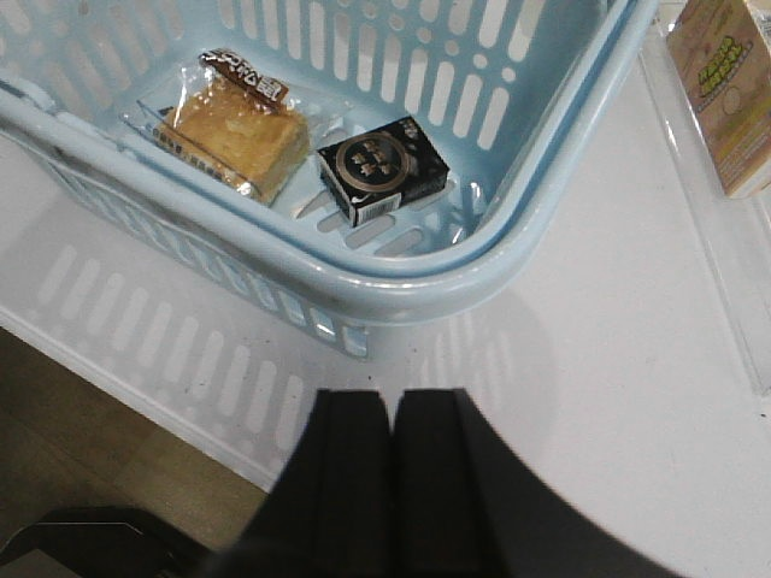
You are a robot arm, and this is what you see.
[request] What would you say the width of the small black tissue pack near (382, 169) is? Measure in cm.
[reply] Approximately 7.8 cm.
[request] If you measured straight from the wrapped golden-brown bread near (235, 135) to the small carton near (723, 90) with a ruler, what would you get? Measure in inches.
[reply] Looks like 13.4 in.
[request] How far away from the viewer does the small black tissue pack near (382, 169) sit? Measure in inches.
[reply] Looks like 15.6 in.
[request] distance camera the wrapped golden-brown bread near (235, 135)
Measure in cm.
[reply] The camera is 37.4 cm from the wrapped golden-brown bread near (235, 135).
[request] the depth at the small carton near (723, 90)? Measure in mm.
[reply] Roughly 423 mm from the viewpoint.
